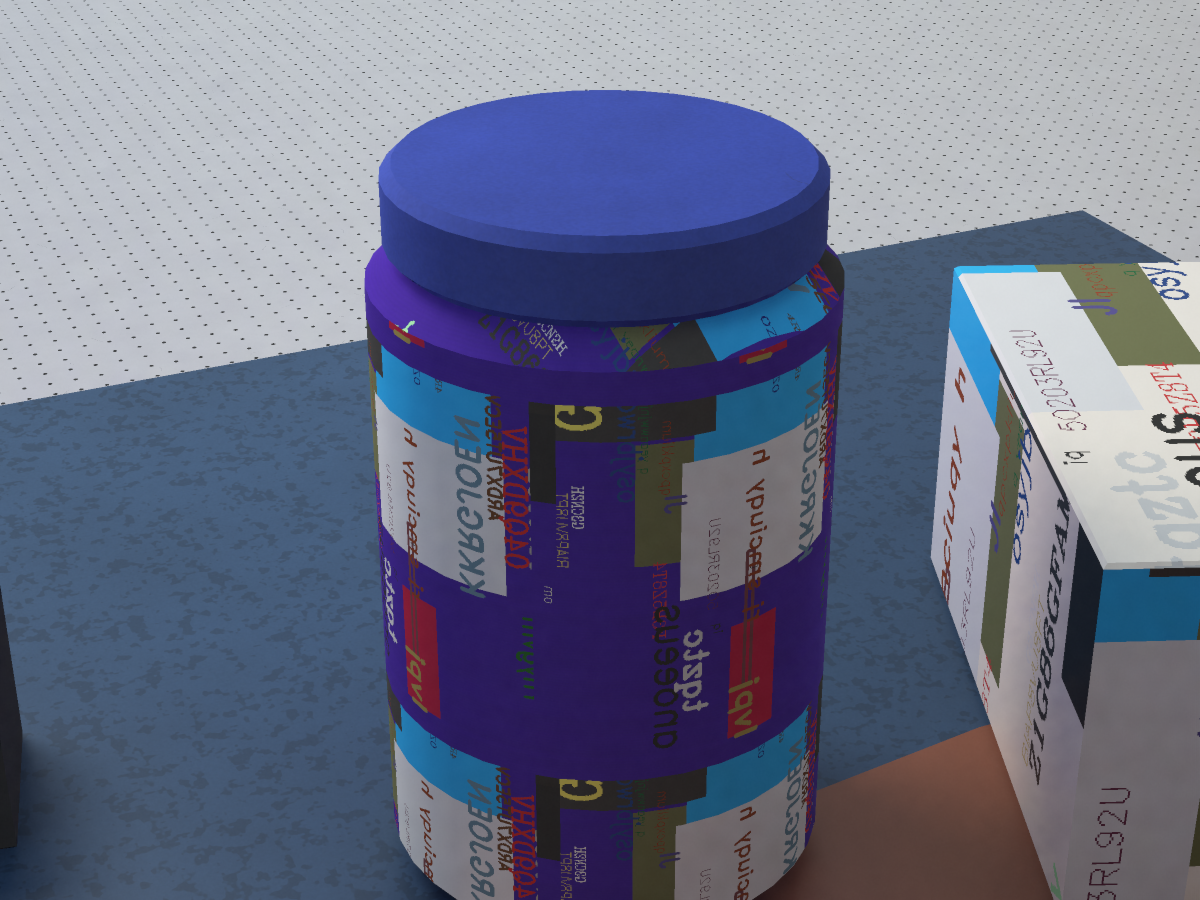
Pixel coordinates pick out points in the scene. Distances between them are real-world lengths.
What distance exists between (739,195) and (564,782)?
102mm

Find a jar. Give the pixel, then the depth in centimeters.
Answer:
(604, 492), 33.2 centimeters

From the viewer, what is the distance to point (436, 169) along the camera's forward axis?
344 millimetres

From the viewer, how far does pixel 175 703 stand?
17.63 inches

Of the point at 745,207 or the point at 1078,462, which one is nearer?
the point at 745,207

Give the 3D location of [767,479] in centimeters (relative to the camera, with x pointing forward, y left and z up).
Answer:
(34.2, -2.7, -0.5)

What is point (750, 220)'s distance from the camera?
12.79 inches

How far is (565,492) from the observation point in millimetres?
333

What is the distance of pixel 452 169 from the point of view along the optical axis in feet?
1.128

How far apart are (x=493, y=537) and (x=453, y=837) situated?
2.55 inches

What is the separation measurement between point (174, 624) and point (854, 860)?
16.5 centimetres

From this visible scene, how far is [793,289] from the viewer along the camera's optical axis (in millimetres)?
339

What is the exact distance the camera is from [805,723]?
0.378 meters

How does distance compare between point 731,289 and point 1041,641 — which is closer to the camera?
point 731,289

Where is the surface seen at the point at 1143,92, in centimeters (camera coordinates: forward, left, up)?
(338.7, -86.1, 56.6)

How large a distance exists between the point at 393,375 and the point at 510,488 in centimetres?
2.8

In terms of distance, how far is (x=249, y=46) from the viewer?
361.6cm
